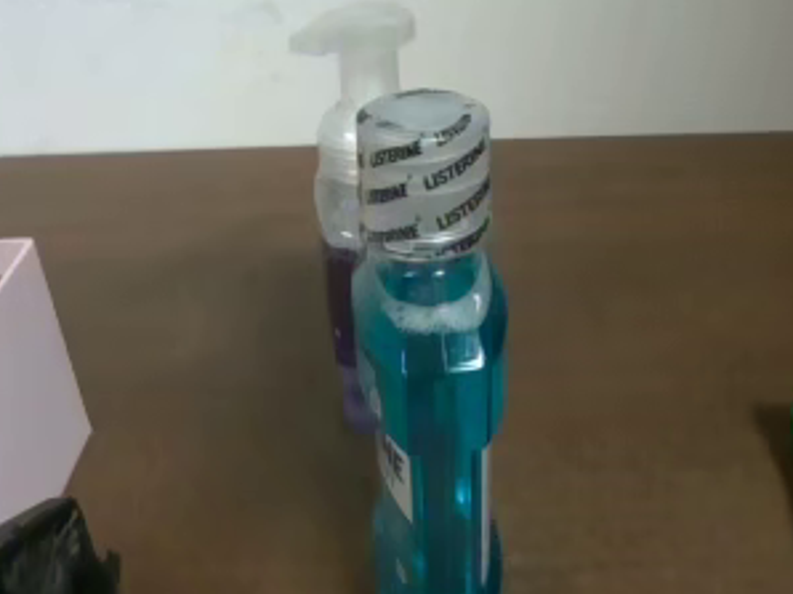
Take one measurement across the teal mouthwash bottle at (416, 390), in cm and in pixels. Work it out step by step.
Physical size ~ 3.4 cm
Endpoints: (365, 390), (501, 390)
Apparent size = 501 - 365 = 136 px
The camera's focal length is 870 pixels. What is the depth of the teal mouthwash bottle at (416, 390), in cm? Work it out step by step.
Depth = focal length * physical size / apparent size = 870 * 3.4 / 136 = 21.8 cm
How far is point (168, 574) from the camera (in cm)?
29.6
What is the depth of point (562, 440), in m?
0.36
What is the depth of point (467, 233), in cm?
20.5
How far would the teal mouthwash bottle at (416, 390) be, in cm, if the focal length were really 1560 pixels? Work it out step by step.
Depth = focal length * physical size / apparent size = 1560 * 3.4 / 136 = 39.0 cm
